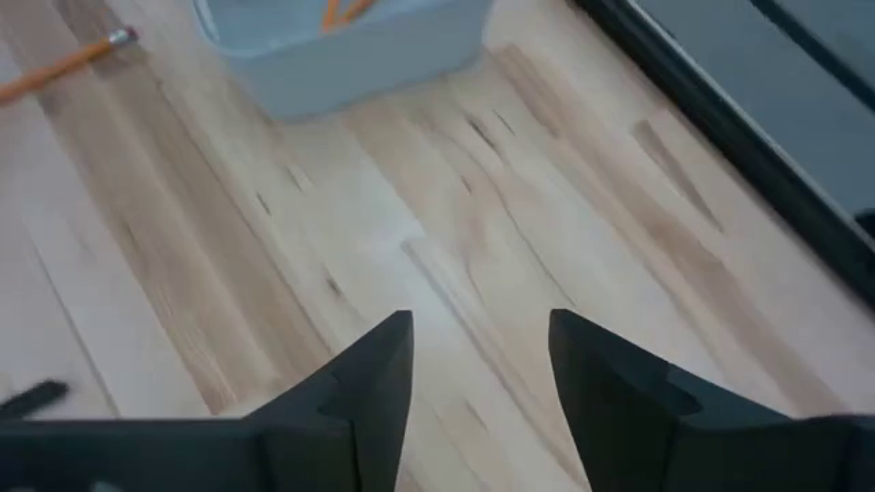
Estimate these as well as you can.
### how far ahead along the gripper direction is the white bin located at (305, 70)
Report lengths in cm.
20.5

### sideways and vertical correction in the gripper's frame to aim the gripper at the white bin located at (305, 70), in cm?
9.6 left, 6.3 up

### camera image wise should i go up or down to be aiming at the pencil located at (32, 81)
up

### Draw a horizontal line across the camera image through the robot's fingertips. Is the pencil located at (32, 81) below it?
no

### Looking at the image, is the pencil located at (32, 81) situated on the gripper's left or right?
left

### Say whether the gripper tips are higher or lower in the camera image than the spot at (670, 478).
higher

